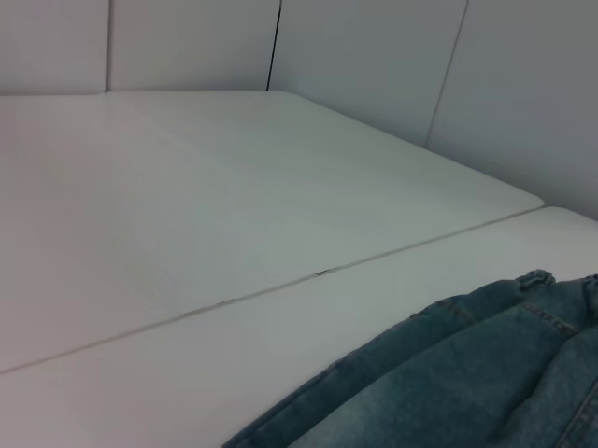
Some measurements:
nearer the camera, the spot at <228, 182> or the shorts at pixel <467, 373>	shorts at pixel <467, 373>
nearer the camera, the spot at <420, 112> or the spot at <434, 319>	spot at <434, 319>
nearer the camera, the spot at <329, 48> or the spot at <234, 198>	spot at <234, 198>
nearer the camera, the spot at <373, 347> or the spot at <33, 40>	spot at <373, 347>
